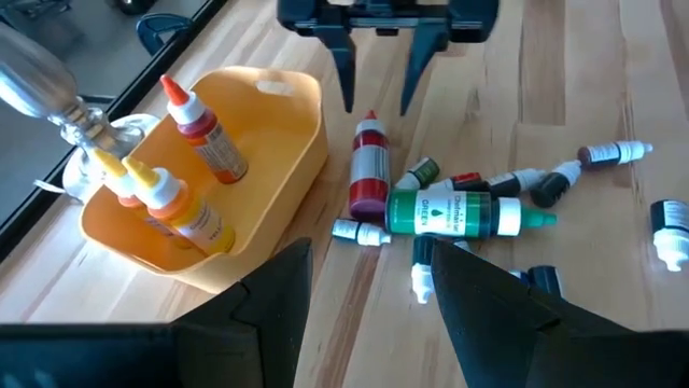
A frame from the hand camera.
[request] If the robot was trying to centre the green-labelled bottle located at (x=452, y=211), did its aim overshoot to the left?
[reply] yes
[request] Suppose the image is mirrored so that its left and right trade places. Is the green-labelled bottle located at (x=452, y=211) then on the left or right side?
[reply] left
